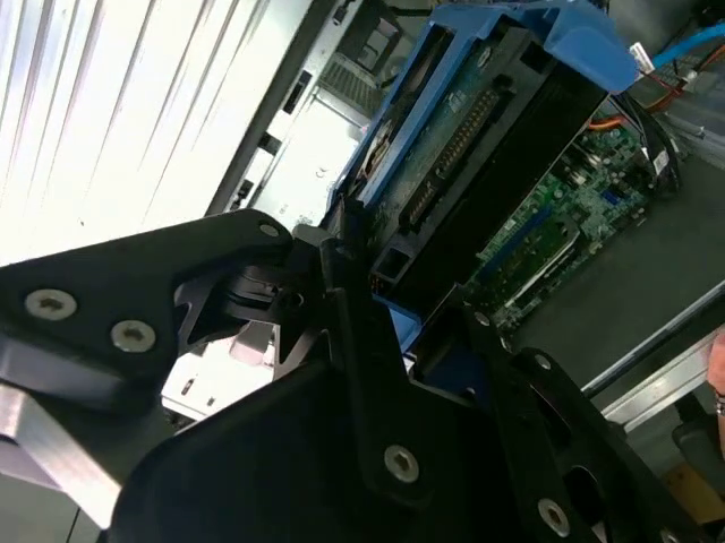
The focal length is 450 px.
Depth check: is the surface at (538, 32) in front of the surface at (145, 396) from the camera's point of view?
No
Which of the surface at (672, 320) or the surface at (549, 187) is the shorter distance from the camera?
surface at (672, 320)
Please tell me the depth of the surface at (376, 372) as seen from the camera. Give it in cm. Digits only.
7.8
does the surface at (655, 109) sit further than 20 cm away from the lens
Yes
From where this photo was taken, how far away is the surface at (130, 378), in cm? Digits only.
6.2
